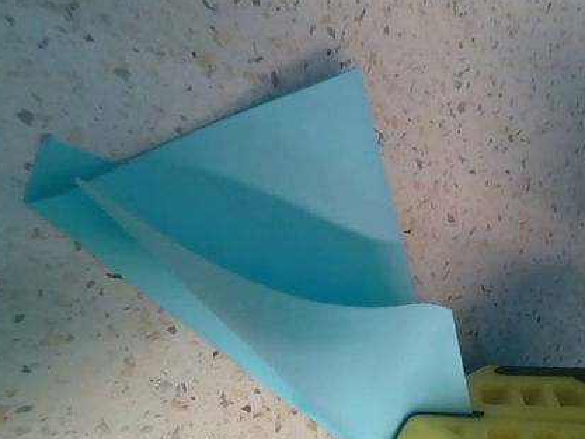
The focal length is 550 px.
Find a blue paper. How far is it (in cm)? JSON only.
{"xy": [254, 223], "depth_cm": 13.1}
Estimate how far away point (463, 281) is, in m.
0.189
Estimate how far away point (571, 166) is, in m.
0.224
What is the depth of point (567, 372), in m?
0.182
